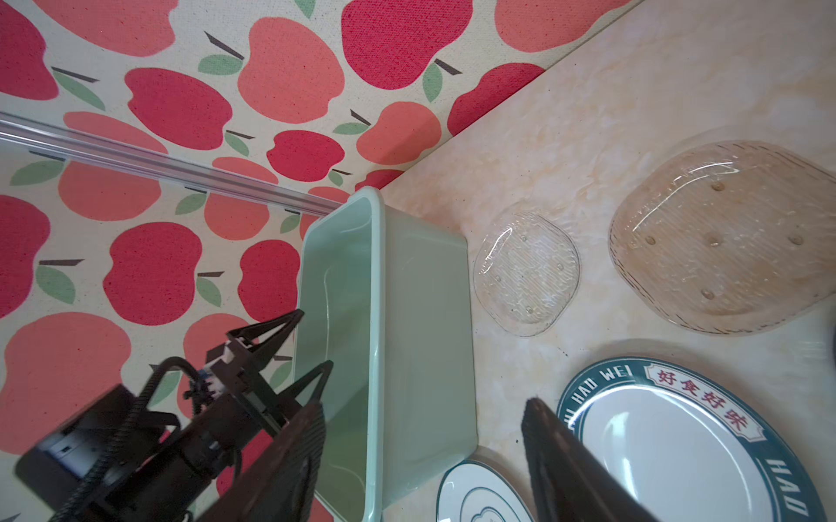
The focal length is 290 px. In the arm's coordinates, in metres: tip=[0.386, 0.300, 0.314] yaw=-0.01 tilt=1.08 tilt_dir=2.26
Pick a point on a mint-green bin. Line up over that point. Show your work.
Mint-green bin: pixel (384, 289)
Spot straight below the gripper: (653, 362)
Offset right in the picture ≈ -0.199 m
Offset up in the picture ≈ 0.072 m
Picture right, in the arm's axes = (cos(yaw), sin(yaw)) = (cos(-0.01), sin(-0.01)) = (1.000, -0.010)
Picture up, in the arm's axes = (-sin(yaw), cos(yaw)) = (0.010, 1.000)
Move = offset right × picture right + offset up × picture up = -0.199 × (1.000, -0.010) + 0.072 × (0.010, 1.000) = (-0.198, 0.074) m
Goal = tip + move = (0.386, 0.300) + (-0.198, 0.074) = (0.188, 0.374) m
Length of the move = √((-0.198)² + 0.074²) = 0.211 m
Lined up before the move (within 0.02 m)? 0.211 ≥ 0.02, so no
